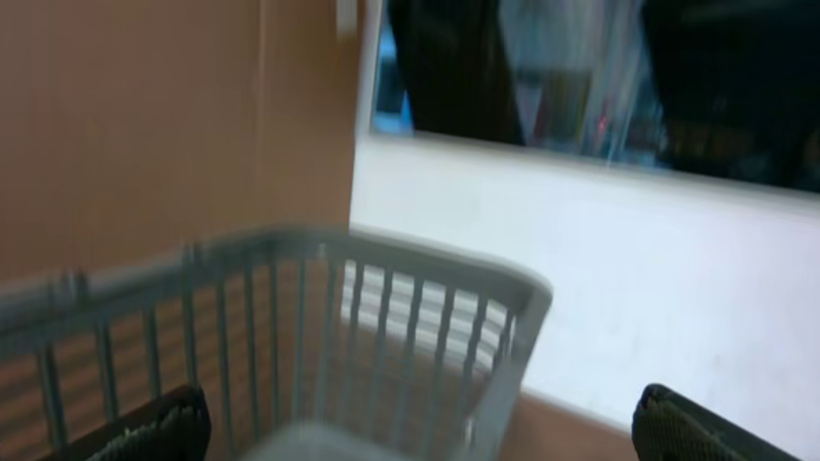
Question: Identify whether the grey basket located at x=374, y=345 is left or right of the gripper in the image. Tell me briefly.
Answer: Left, judging by the image.

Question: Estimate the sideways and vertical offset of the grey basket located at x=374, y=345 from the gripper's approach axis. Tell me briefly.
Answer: It's 5.1cm left and 25.0cm down.

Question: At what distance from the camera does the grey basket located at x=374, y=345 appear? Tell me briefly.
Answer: About 51.1cm from the camera.

